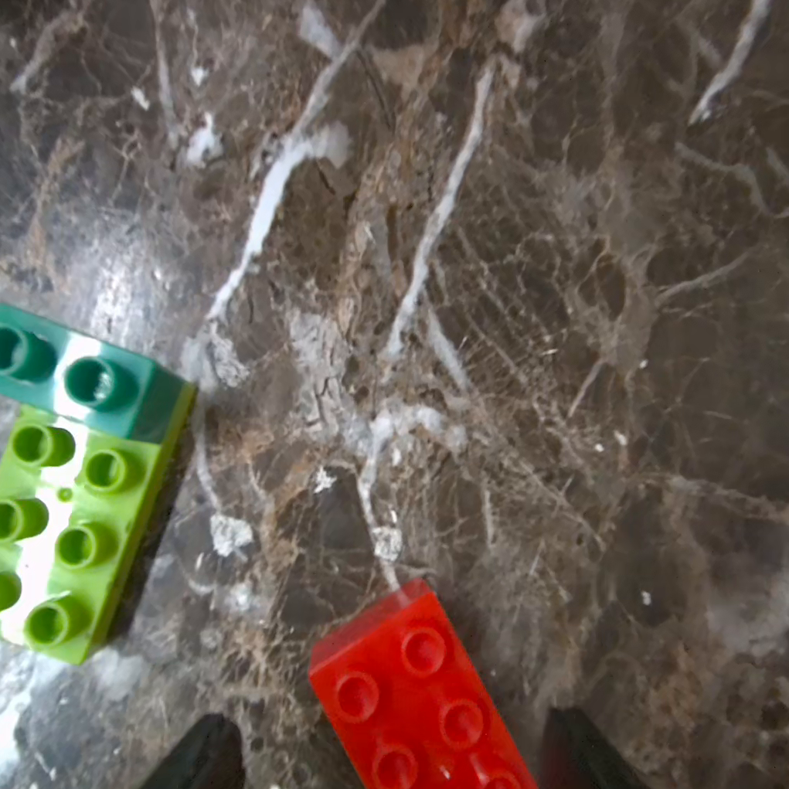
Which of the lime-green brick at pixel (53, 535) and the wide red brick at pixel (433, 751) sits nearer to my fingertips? The wide red brick
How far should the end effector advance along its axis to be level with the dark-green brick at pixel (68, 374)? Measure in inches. Approx. 1.2 inches
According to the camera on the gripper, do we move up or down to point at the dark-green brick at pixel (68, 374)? Up
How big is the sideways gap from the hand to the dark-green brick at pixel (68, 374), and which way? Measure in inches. Left by 2.4 inches
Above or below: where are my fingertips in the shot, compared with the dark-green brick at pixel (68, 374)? Below
